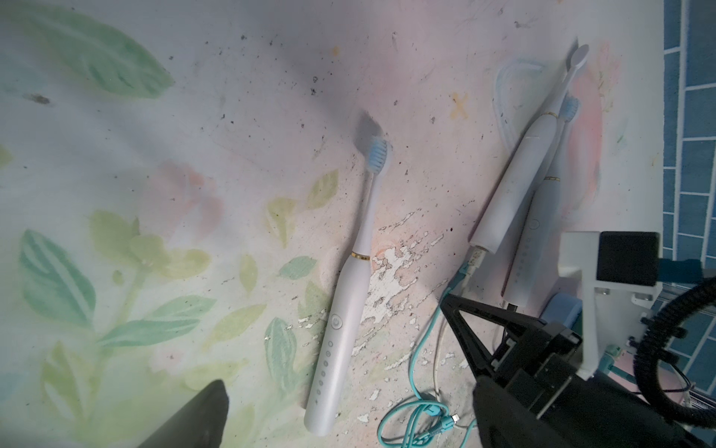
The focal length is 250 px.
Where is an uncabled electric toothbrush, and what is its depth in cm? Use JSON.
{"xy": [354, 279], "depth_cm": 17.8}
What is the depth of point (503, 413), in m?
0.073
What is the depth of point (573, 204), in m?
0.330
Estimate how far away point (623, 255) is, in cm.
13.3
